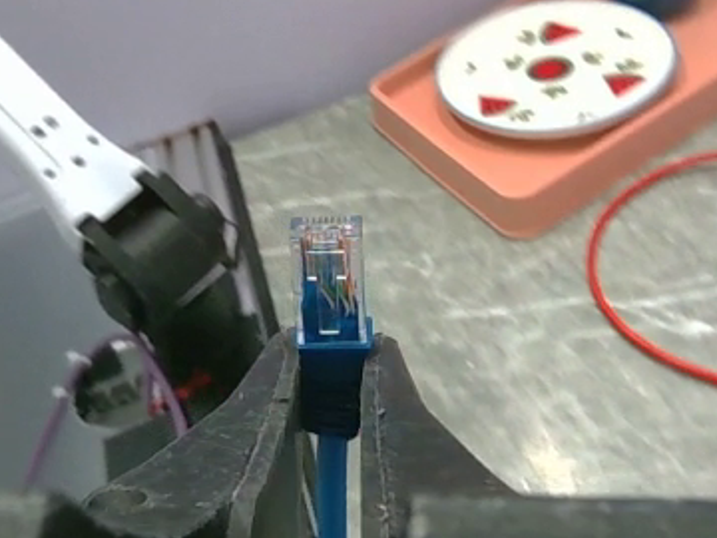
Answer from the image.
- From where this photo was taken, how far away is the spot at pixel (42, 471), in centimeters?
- 55 cm
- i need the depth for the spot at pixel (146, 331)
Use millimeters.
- 516 mm
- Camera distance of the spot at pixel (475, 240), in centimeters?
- 61 cm
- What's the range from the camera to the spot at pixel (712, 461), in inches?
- 18 in
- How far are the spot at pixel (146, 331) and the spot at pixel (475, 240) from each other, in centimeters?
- 26 cm
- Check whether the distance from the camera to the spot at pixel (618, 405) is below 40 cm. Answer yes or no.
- No
